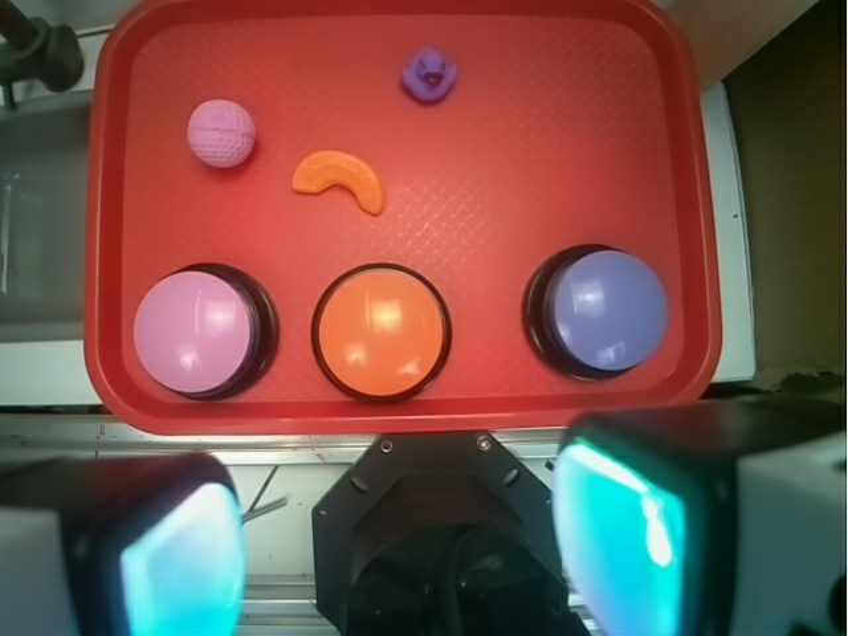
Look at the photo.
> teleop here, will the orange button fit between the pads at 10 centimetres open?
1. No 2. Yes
2
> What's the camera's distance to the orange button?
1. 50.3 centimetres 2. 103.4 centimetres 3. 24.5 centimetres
3
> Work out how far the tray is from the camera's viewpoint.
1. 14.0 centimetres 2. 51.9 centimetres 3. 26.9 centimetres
3
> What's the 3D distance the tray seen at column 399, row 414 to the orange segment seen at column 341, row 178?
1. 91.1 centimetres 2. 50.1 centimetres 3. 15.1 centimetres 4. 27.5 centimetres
3
